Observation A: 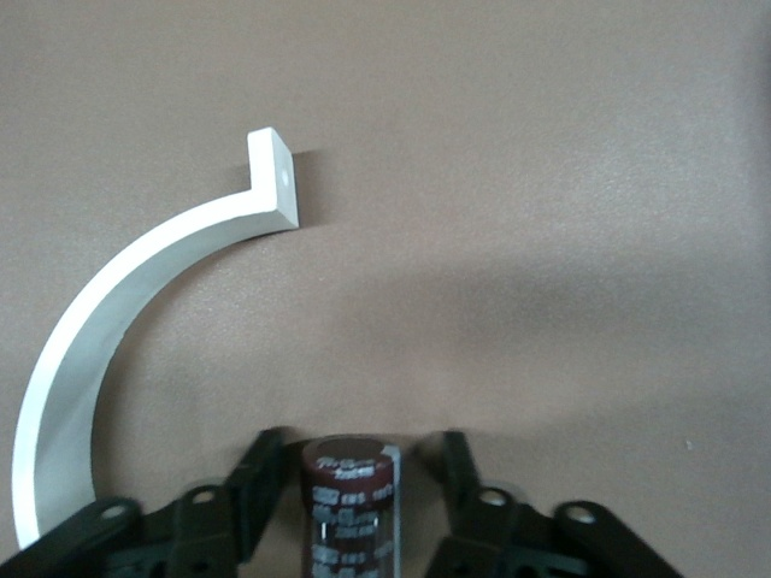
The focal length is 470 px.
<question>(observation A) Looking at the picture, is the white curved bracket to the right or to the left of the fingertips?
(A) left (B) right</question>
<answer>A</answer>
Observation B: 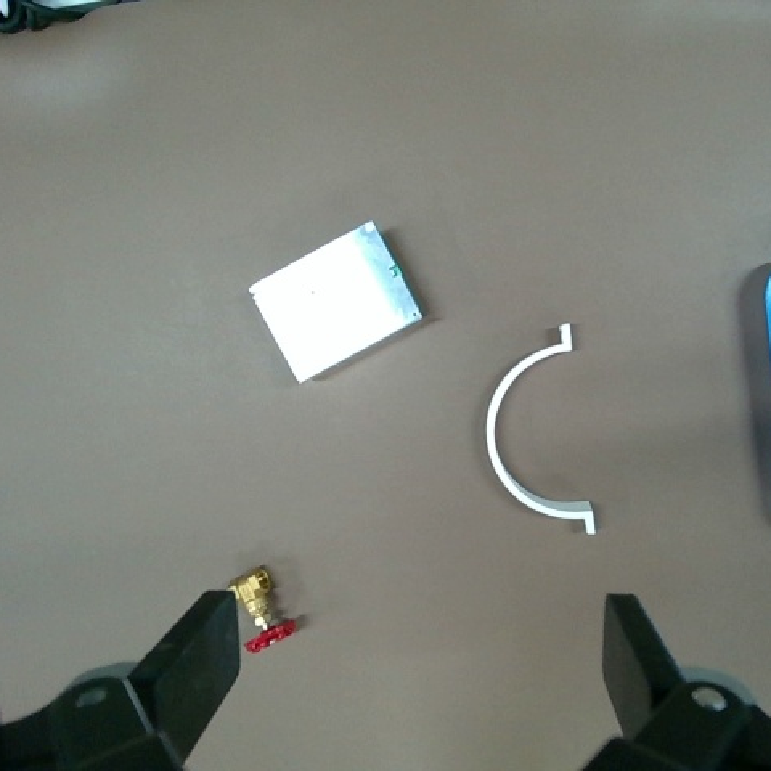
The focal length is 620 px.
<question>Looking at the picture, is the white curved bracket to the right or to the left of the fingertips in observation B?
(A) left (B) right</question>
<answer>B</answer>
